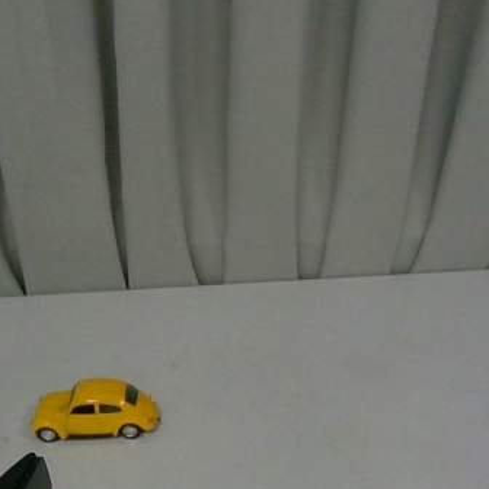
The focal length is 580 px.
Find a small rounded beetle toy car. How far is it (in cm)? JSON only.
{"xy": [101, 406], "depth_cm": 46.7}
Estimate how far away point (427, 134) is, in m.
0.63
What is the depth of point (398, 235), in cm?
67.9
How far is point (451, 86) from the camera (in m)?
0.60
